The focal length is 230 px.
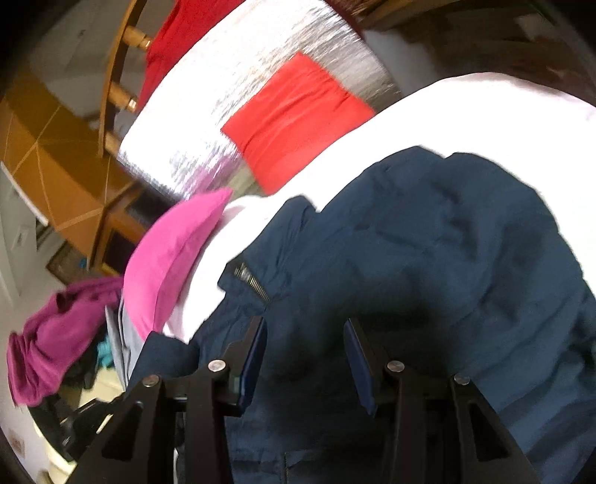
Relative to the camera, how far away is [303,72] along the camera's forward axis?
0.524 m

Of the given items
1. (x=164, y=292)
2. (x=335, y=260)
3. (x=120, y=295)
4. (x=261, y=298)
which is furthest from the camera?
(x=120, y=295)

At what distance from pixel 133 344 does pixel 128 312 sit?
0.186 meters

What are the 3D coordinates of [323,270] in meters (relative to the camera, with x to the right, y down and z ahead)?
(0.019, 0.008, 0.201)

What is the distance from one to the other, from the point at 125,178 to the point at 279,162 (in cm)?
75.1

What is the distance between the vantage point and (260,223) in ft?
1.624

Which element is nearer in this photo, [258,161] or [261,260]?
[261,260]

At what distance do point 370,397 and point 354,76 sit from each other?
2.773 feet

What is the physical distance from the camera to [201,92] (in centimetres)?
59.0

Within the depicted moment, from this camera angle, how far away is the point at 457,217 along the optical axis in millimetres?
121

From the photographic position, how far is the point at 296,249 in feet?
0.843

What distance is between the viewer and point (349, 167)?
1.192 feet

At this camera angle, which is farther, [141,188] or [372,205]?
[141,188]

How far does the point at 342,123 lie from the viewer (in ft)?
1.661

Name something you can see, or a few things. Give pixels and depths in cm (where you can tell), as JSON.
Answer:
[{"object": "pale pink sheet", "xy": [447, 112], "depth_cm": 25.9}, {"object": "folded red cloth", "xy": [294, 119], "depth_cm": 55.4}, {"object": "dark blue jacket", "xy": [428, 261]}, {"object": "silvery mat", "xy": [231, 86], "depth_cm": 59.6}, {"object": "pink cushion", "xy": [175, 261], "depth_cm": 43.6}]

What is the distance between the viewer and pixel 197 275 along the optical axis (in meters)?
0.494

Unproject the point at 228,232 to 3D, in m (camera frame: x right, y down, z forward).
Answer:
(-0.164, -0.065, 0.498)

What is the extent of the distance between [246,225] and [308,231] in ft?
0.916
